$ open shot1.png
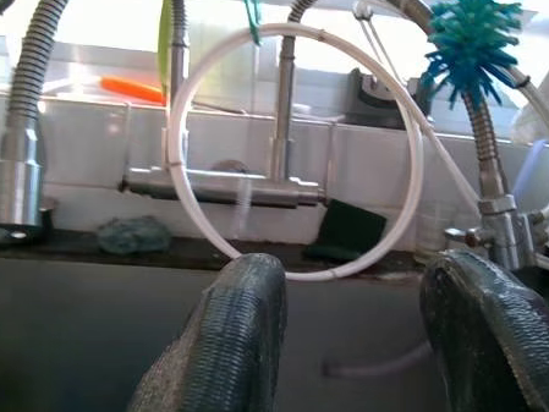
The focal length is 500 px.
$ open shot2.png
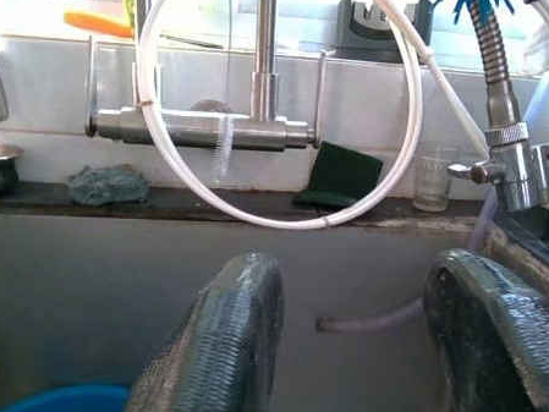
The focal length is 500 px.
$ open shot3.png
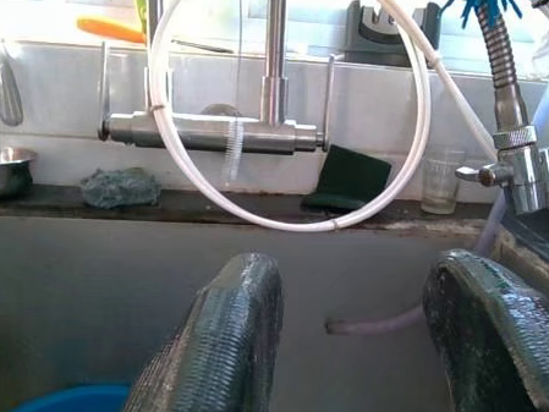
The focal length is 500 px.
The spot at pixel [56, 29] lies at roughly 468 millimetres from the camera.
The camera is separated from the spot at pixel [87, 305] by 431 millimetres.
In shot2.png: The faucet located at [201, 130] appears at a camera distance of 406 millimetres.
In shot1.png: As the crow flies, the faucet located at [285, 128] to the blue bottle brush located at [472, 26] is 194 millimetres.
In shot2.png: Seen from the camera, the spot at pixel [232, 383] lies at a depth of 60 millimetres.
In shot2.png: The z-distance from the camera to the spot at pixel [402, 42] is 449 millimetres.
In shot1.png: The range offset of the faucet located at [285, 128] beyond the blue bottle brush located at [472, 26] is 154 millimetres.
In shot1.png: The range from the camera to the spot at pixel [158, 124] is 470 millimetres.
